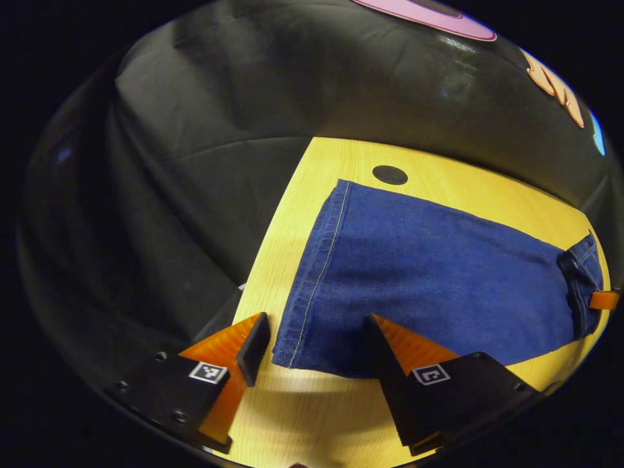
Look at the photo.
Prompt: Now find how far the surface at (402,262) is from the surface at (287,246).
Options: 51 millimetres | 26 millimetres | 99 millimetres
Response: 99 millimetres

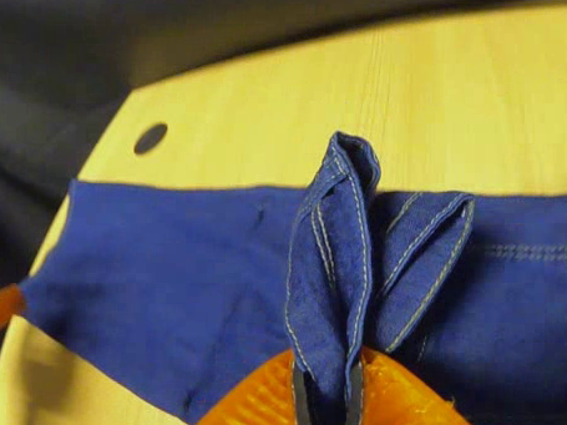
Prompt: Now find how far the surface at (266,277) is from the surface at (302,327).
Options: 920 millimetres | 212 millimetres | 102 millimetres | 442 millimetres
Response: 102 millimetres

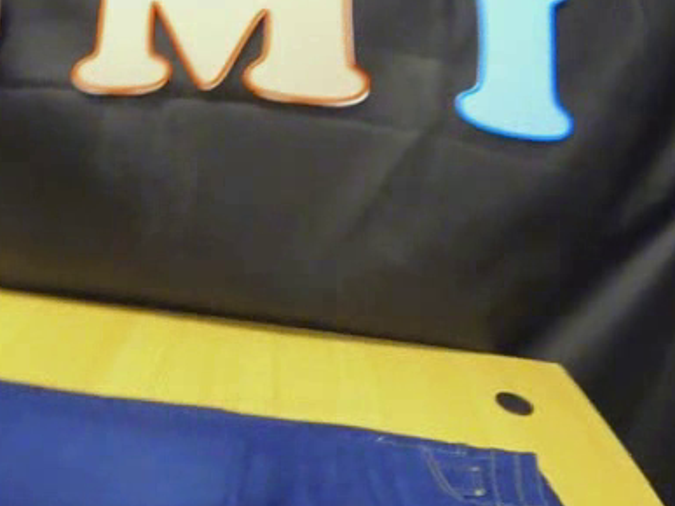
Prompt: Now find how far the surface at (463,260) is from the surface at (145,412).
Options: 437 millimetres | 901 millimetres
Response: 437 millimetres

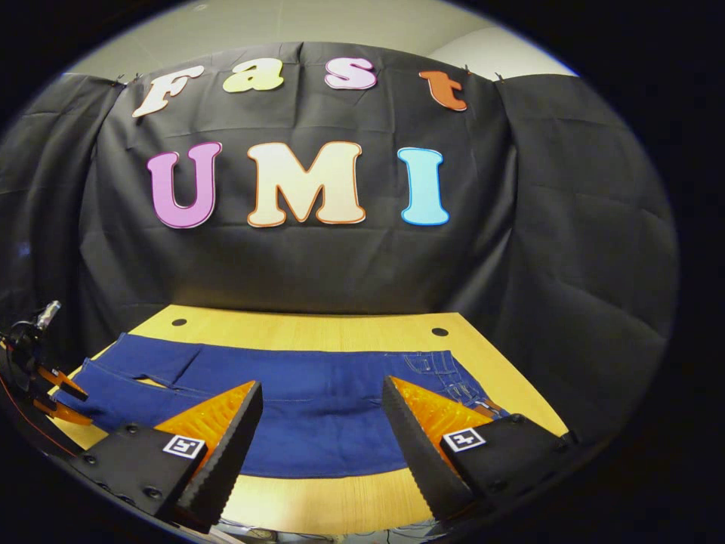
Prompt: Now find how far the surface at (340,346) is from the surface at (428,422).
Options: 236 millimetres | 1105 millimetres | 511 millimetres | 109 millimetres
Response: 511 millimetres

